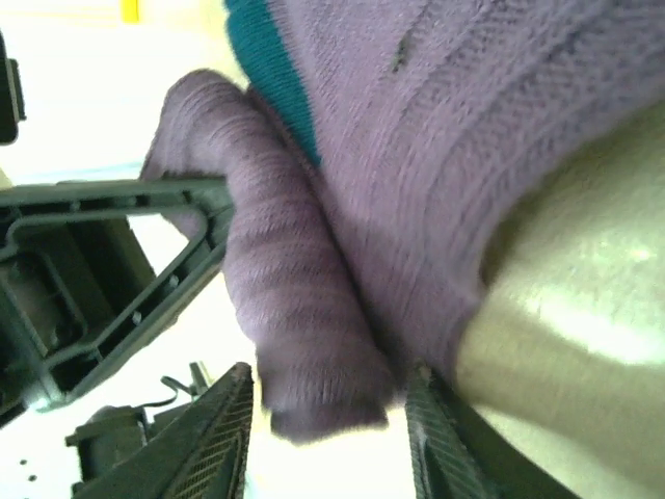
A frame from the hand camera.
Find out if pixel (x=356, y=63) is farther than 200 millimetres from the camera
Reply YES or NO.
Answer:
NO
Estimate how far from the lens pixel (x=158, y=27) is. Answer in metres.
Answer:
0.317 metres
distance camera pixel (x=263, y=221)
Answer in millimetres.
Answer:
99 millimetres
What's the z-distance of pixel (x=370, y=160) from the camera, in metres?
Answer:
0.093 metres
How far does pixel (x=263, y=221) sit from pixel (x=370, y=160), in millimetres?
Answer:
29 millimetres
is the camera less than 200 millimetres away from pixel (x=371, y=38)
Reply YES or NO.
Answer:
YES
